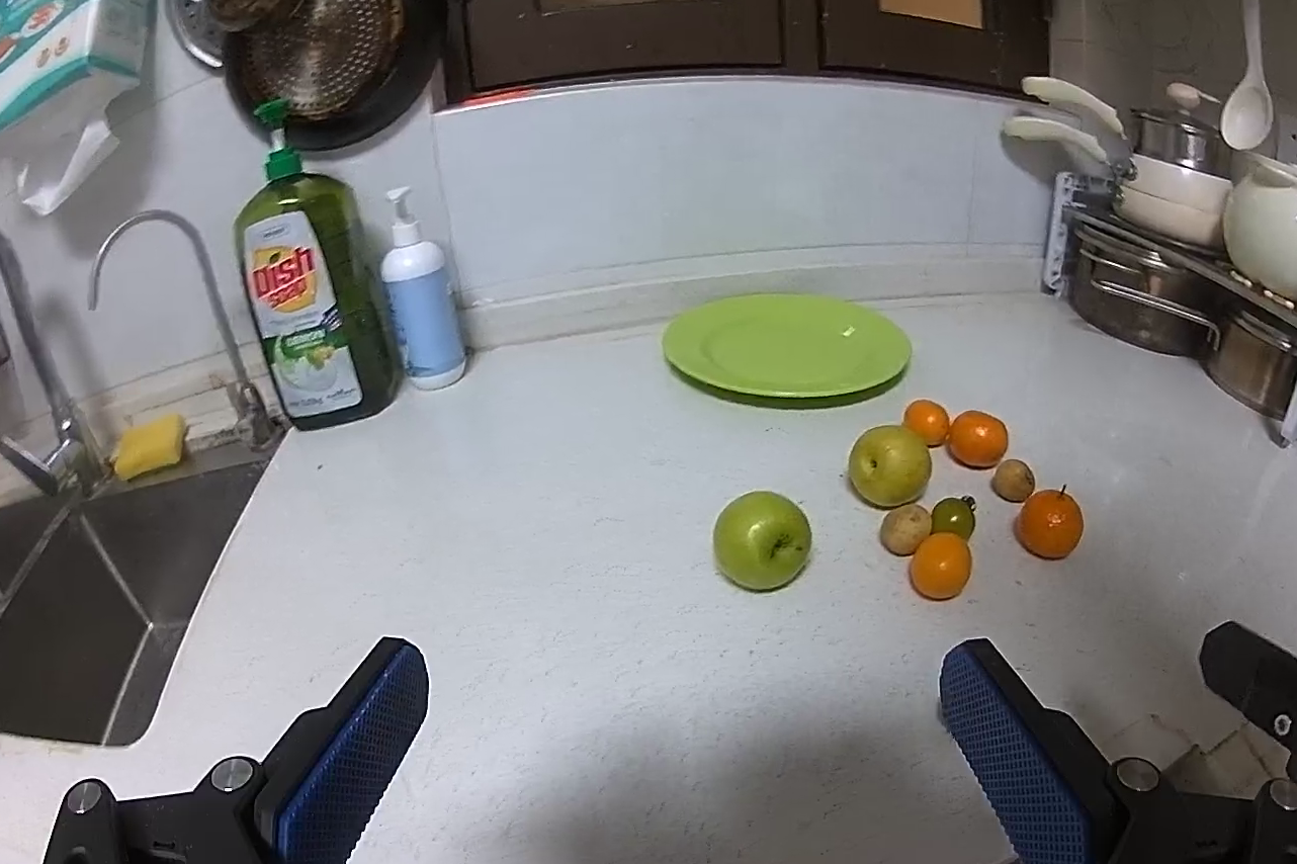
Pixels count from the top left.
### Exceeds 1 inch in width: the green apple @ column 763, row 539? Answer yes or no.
Yes.

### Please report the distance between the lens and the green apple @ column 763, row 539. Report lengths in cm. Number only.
29.9

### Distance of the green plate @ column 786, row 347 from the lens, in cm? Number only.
56.7

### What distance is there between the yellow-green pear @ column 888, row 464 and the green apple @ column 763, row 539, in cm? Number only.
10.1

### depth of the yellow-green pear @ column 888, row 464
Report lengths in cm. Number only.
34.8

